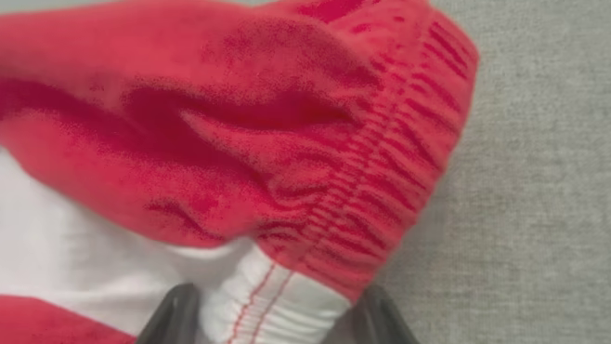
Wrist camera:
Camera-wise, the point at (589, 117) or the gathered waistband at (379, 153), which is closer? The gathered waistband at (379, 153)
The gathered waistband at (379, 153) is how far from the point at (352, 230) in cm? 1.5cm
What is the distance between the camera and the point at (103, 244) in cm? 10.1cm
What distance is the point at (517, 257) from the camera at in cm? 10.3cm
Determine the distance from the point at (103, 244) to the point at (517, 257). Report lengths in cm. 9.3cm
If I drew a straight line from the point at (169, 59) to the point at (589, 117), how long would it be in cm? 10.9cm
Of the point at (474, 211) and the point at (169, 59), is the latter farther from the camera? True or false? False
